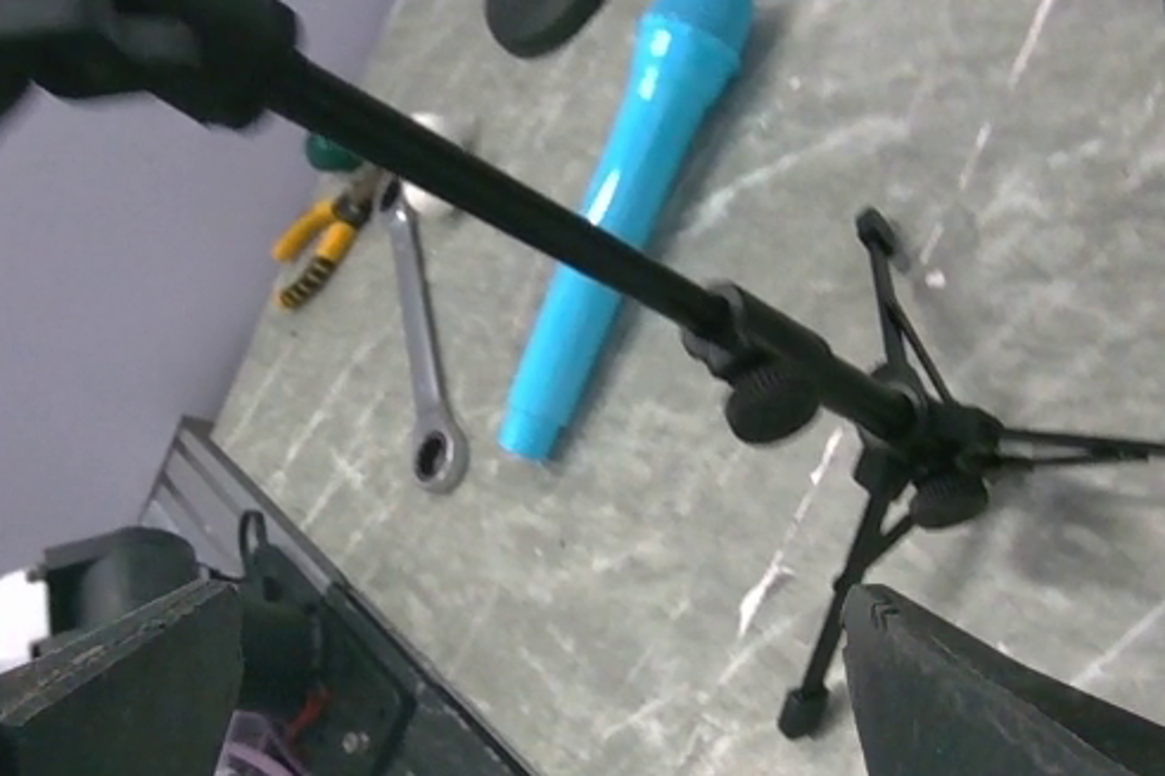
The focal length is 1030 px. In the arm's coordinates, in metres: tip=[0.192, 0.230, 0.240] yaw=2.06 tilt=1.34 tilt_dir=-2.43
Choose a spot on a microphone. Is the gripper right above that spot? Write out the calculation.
Microphone: at (694, 32)
Going straight down, the gripper lands at: (1106, 742)
Error right in the picture ≈ -0.099 m
Error up in the picture ≈ 0.304 m
Picture right, in the arm's axes = (cos(yaw), sin(yaw)) = (cos(2.06), sin(2.06)) = (-0.470, 0.883)
Picture up, in the arm's axes = (-sin(yaw), cos(yaw)) = (-0.883, -0.470)
Move = error right · picture right + error up · picture up = -0.099 · (-0.470, 0.883) + 0.304 · (-0.883, -0.470) = (-0.222, -0.230) m
Target = tip + move = (0.192, 0.230) + (-0.222, -0.230) = (-0.030, 0.000) m
Distance to move = √((-0.222)² + (-0.230)²) = 0.320 m
Lined up (within 0.02 m)? 0.320 ≥ 0.02, so no
